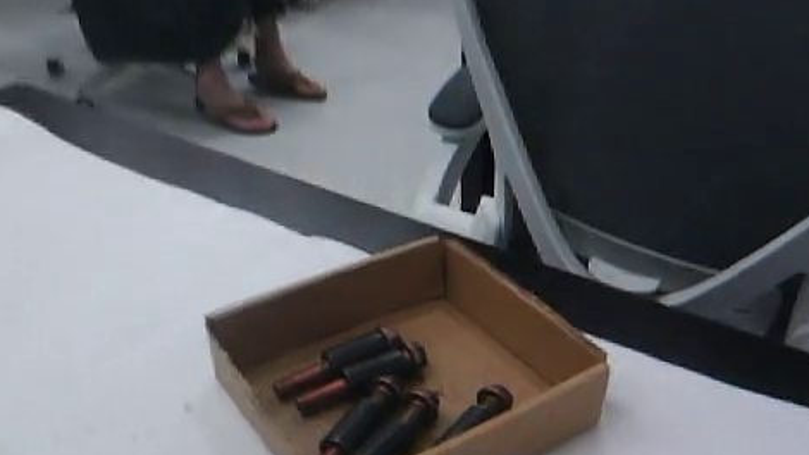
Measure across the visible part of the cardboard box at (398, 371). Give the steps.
Real size: about 16.6 cm
Opposite edges: (267, 444), (533, 297)
Apparent size = sqrt((533 - 267)^2 + (444 - 297)^2) = 304 px
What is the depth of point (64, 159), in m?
0.682
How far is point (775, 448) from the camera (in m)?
0.448
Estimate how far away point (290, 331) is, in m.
0.472
